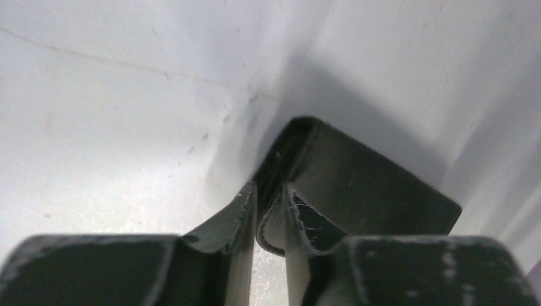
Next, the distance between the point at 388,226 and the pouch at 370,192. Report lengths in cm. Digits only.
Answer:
5.0
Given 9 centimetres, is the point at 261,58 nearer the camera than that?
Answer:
No.
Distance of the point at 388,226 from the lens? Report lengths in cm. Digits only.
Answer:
24.5
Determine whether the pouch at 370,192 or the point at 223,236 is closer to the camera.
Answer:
point at 223,236
